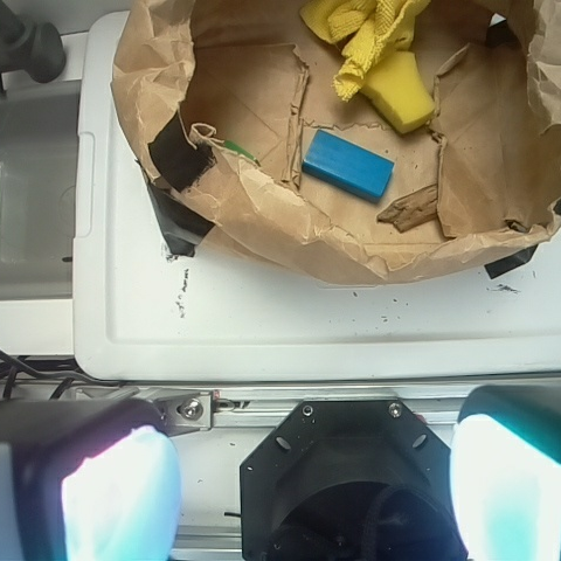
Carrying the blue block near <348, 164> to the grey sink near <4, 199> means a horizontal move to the left in the frame.
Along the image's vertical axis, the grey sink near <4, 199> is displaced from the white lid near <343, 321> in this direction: up.
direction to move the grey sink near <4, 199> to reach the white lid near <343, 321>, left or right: right
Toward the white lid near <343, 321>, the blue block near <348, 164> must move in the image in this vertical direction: down.
